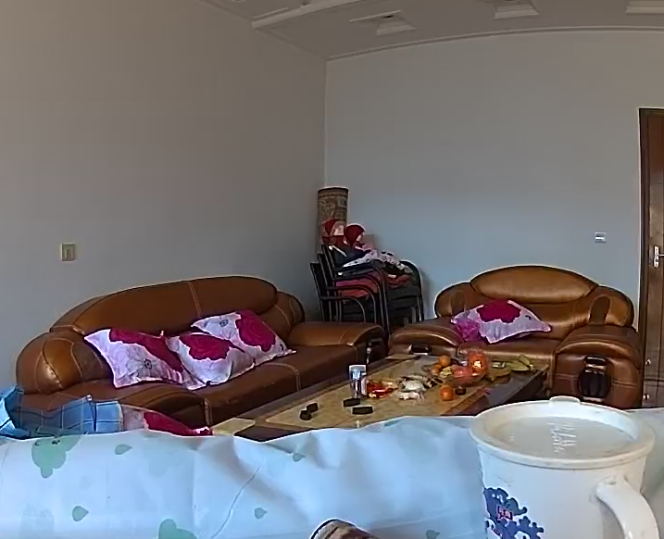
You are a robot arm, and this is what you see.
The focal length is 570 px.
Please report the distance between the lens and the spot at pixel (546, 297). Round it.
144 in

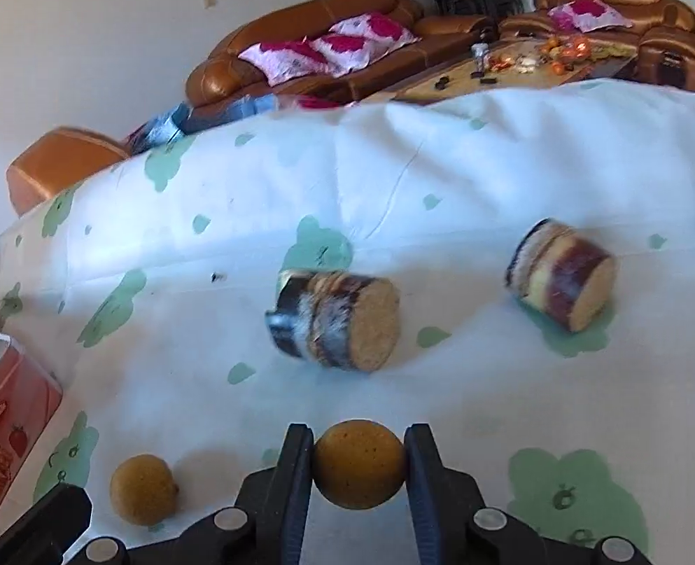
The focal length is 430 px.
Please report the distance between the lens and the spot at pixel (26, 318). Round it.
12 in

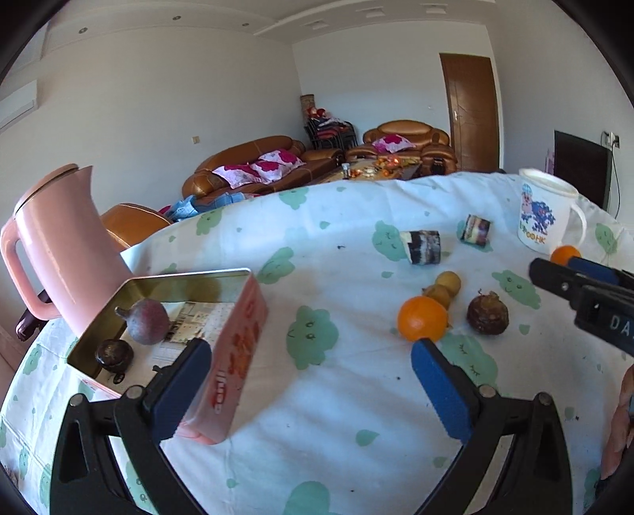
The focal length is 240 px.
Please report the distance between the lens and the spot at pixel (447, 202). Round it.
12 in

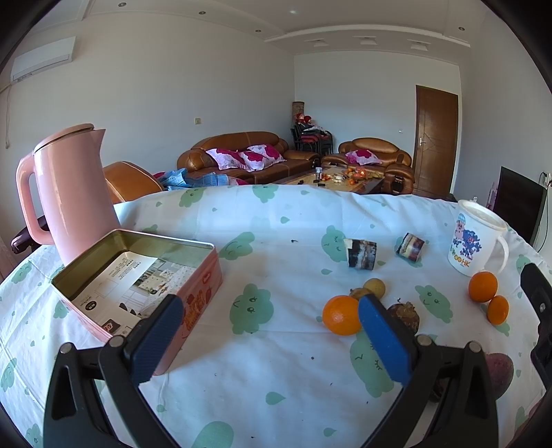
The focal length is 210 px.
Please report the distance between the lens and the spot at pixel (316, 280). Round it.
10 in

